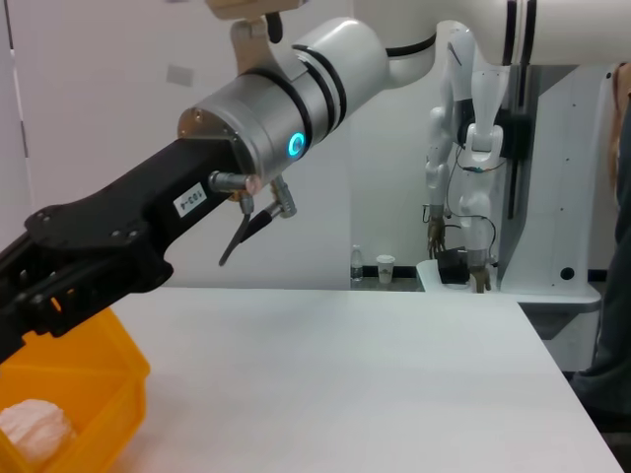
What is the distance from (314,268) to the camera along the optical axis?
759 millimetres

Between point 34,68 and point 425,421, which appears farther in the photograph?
point 34,68

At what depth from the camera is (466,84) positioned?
1884 millimetres

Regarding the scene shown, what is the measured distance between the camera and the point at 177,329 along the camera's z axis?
64.3 cm

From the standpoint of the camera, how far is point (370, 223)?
264.5 cm

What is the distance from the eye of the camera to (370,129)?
2.525m

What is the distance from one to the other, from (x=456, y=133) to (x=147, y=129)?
4.842 feet

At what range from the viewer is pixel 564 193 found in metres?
1.900

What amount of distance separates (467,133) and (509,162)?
256 mm

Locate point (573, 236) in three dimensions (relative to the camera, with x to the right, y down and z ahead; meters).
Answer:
(0.841, -0.006, 1.928)

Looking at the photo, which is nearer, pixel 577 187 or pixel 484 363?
pixel 484 363

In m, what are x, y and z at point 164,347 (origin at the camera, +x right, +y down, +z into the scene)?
(-0.145, 0.109, 0.603)

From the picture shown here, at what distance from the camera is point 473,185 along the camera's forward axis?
179.5cm

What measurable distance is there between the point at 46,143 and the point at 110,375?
41.1 cm

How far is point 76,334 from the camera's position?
431 mm

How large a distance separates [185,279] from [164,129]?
0.191 m

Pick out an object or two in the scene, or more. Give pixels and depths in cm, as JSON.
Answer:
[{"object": "paper ball", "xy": [35, 424], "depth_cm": 39.3}]

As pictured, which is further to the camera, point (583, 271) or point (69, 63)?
point (583, 271)
